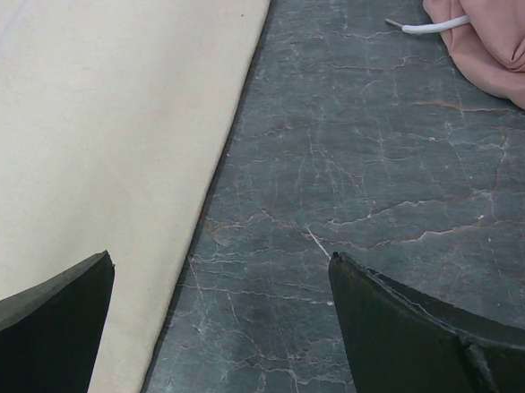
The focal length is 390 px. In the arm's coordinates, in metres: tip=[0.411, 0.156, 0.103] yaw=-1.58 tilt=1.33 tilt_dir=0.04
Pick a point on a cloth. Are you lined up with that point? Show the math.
Cloth: pixel (39, 109)
Spot straight below the gripper: (246, 308)
Gap right in the picture: about -0.168 m
Gap up in the picture: about 0.167 m
Picture right, in the arm's axes = (cos(yaw), sin(yaw)) = (cos(-1.58), sin(-1.58)) = (-0.009, -1.000)
Picture up, in the arm's axes = (-sin(yaw), cos(yaw)) = (1.000, -0.009)
Move = gap right * picture right + gap up * picture up = -0.168 * (-0.009, -1.000) + 0.167 * (1.000, -0.009) = (0.169, 0.166) m
Target = tip + move = (0.411, 0.156) + (0.169, 0.166) = (0.580, 0.322) m
Distance to move = sqrt(0.169^2 + 0.166^2) = 0.237 m
Lined up (within 0.02 m)? 0.237 >= 0.02, so no
